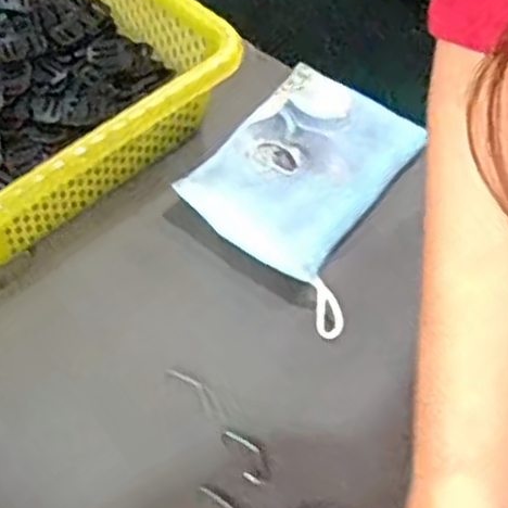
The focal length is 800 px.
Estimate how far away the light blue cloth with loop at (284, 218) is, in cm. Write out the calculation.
Edge pixels: (181, 178), (340, 335)
Real size ≈ 15.9 cm
Apparent size = √((340 - 181)² + (335 - 178)²) = 223 px
Distance from the camera = focal length · real size / apparent size = 800 · 15.9 / 223 = 57.0 cm
